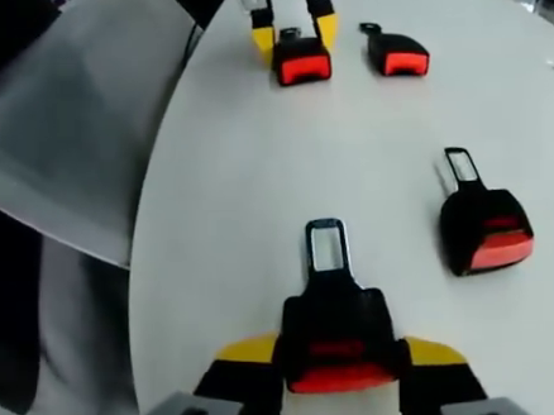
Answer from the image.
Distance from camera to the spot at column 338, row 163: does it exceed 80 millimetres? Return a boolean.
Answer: true
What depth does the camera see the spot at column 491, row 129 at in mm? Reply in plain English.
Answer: Seen from the camera, the spot at column 491, row 129 lies at a depth of 170 millimetres.
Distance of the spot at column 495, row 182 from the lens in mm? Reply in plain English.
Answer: The depth at the spot at column 495, row 182 is 145 millimetres.
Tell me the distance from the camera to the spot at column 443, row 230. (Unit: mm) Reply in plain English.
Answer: Relative to the camera, the spot at column 443, row 230 sits at a depth of 131 millimetres.
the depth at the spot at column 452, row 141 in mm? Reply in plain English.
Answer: The camera is separated from the spot at column 452, row 141 by 171 millimetres.
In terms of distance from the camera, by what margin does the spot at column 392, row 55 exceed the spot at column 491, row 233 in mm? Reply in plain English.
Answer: The depth of the spot at column 392, row 55 exceeds that of the spot at column 491, row 233 by 98 millimetres.
